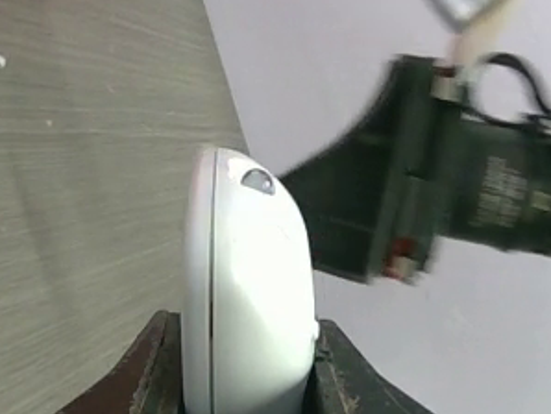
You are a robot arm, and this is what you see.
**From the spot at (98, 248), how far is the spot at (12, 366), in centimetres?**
11 cm

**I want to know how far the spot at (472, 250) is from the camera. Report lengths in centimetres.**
76 cm

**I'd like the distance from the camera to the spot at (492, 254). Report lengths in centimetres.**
75 cm

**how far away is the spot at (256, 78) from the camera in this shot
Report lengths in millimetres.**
800 mm

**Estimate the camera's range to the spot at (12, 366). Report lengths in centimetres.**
33 cm

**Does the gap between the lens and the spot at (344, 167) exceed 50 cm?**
no

